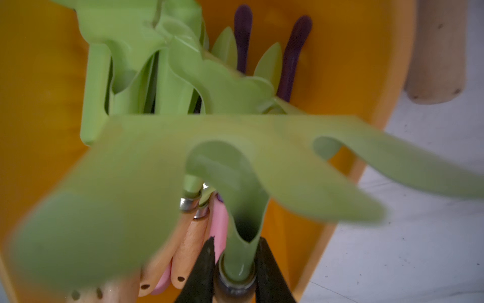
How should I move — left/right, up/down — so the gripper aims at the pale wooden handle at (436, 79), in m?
Right 0.107 metres; up 0.079 metres
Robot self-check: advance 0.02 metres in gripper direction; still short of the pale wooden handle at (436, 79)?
Yep
